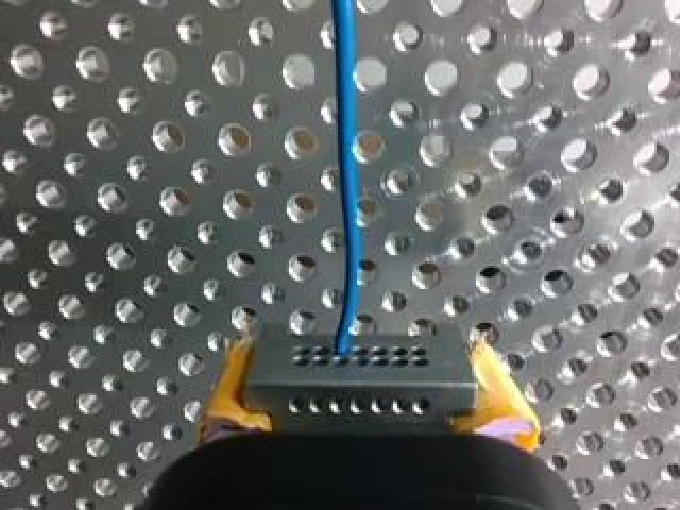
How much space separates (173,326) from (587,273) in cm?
13.8

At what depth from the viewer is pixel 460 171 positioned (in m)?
0.189

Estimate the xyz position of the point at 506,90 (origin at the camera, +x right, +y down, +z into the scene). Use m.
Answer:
(0.047, -0.046, 0.179)

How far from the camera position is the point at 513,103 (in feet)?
0.591

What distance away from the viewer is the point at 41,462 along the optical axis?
0.253 m

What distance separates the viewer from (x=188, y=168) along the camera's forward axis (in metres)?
0.198

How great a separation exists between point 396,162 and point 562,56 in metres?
0.053

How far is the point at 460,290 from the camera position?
20.4 cm

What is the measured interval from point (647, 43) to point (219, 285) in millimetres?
146

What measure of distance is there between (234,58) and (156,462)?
0.155 meters

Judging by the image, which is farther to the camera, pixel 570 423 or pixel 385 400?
pixel 570 423

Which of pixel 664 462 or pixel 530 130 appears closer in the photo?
pixel 530 130

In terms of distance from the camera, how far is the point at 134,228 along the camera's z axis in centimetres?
20.8

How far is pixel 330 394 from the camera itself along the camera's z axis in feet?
0.355

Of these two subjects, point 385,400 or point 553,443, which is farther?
point 553,443

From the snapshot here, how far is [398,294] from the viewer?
8.27 inches

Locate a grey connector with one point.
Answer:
(355, 368)

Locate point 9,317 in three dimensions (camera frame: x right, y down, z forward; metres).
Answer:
(-0.116, 0.022, 0.227)

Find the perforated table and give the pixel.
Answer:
(66, 213)
